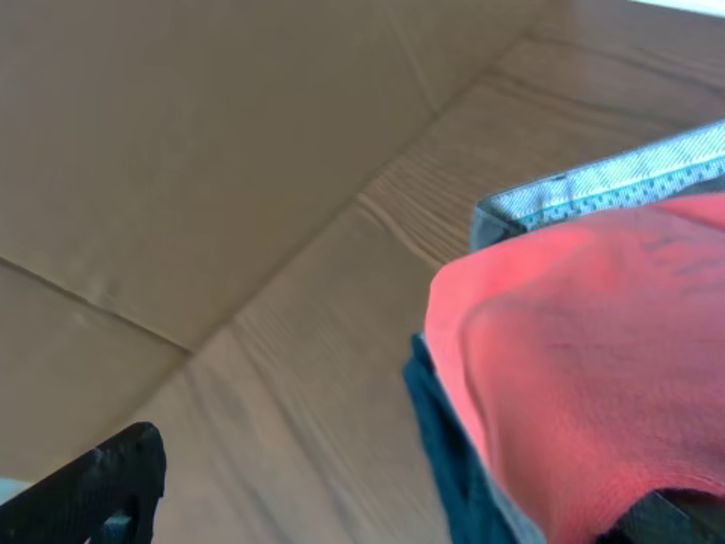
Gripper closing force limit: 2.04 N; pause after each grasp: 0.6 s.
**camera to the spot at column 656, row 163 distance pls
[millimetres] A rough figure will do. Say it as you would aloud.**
three hundred one millimetres

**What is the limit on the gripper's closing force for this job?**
The closing force limit is 2.04 N.

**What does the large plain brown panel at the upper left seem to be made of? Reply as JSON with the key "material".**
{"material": "cardboard"}

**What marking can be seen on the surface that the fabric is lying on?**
It has a wood grain pattern with darker streaks.

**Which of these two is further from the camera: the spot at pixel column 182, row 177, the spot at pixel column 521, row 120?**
the spot at pixel column 521, row 120

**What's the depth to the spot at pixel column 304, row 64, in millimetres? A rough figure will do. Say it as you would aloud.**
four hundred twenty-eight millimetres

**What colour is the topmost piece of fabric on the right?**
Coral red

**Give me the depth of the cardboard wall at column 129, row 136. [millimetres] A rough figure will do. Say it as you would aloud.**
three hundred eighty millimetres

